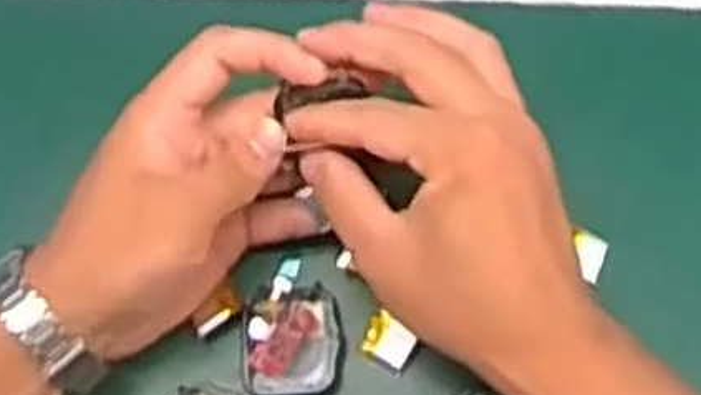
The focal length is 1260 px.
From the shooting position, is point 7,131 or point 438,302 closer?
point 438,302

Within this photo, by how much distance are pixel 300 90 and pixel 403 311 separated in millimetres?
94

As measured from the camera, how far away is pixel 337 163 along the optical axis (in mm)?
459

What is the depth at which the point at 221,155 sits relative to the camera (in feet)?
1.58

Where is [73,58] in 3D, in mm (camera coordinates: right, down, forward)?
(-138, -69, 642)

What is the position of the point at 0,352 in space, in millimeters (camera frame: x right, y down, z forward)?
(-123, 54, 455)

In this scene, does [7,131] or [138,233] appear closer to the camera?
[138,233]

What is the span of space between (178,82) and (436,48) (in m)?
0.10

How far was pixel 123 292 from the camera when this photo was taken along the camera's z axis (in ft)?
1.50

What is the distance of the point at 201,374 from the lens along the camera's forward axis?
1.638 feet

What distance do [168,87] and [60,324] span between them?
3.67 inches

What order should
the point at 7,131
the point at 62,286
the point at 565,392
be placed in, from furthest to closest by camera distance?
the point at 7,131 → the point at 62,286 → the point at 565,392

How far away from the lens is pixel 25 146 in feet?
2.10

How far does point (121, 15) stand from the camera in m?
0.65

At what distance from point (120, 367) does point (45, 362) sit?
0.142 ft

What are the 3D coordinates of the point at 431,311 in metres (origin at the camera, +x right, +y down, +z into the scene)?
(0.028, 0.039, 0.428)

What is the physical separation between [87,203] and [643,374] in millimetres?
207

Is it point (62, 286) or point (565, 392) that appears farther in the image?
point (62, 286)

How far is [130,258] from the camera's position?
18.02 inches

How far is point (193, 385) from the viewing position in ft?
1.63

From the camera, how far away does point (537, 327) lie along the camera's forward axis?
420mm

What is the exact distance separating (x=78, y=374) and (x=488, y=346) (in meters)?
0.15

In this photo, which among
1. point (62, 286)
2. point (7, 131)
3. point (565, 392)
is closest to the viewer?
point (565, 392)
